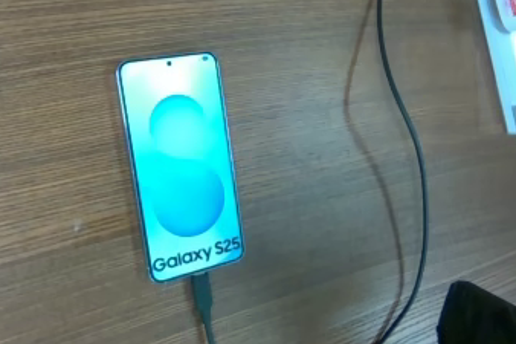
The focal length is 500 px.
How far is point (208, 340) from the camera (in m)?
0.343
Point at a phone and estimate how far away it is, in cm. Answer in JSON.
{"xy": [170, 90], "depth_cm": 32.5}
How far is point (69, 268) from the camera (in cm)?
30.8
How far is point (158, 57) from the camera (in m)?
0.331
